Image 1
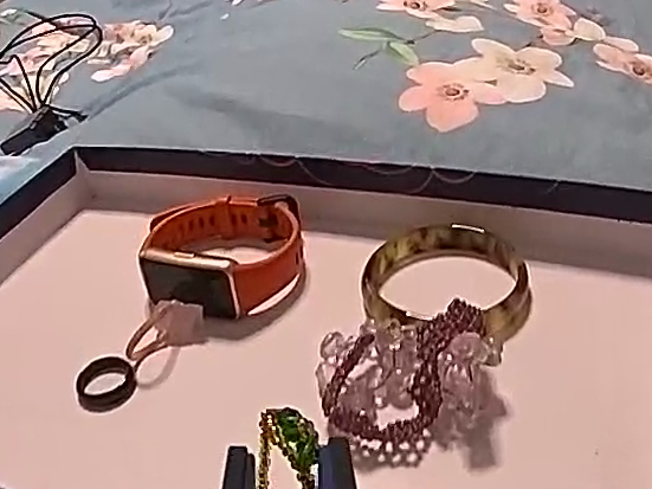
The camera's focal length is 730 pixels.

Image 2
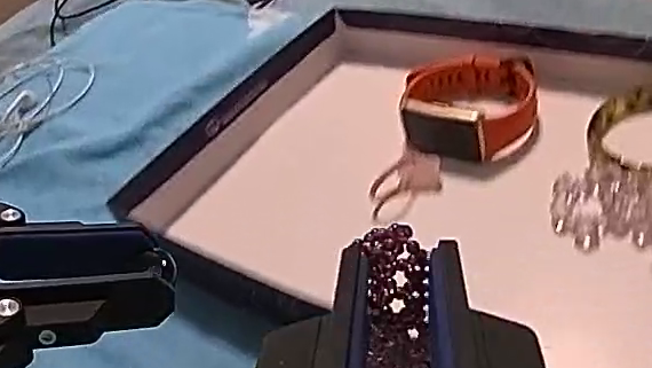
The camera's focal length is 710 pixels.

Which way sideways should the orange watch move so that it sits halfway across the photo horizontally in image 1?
right
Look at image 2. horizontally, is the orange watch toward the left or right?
right
